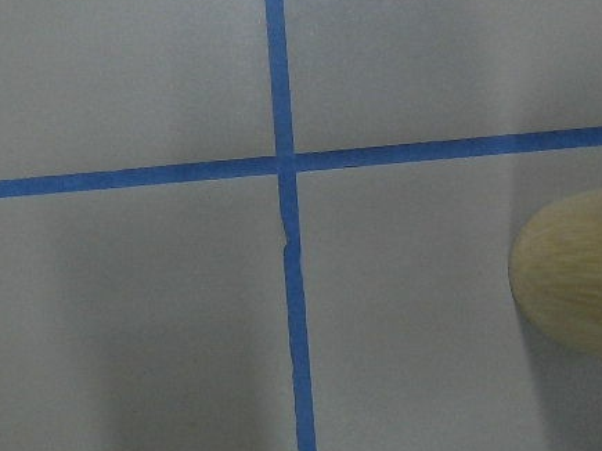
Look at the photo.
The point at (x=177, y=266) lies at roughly 0.351 m from the camera.
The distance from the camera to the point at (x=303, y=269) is 0.348 m.
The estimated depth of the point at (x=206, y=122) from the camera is 0.351 m.
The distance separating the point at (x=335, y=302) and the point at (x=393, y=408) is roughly 0.064 m.
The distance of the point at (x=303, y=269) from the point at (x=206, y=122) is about 0.097 m.
